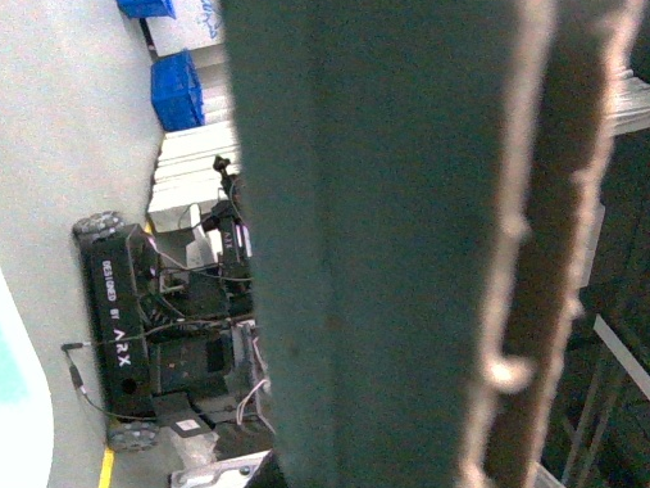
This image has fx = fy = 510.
5.1 inches: is point (x=382, y=32) farther than that from the camera?
Answer: no
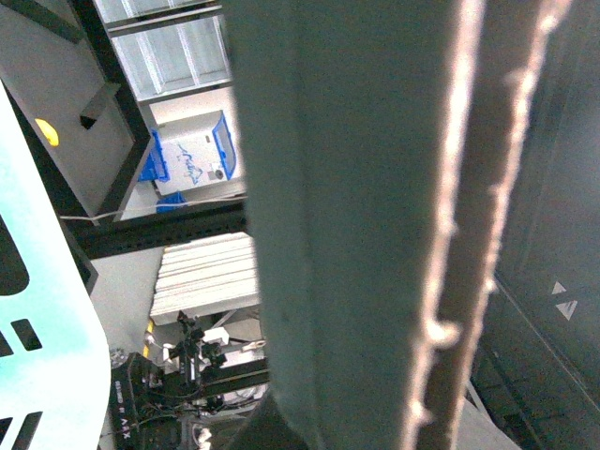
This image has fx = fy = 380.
18 inches: is point (x=144, y=237) farther than that from the camera?
Answer: yes
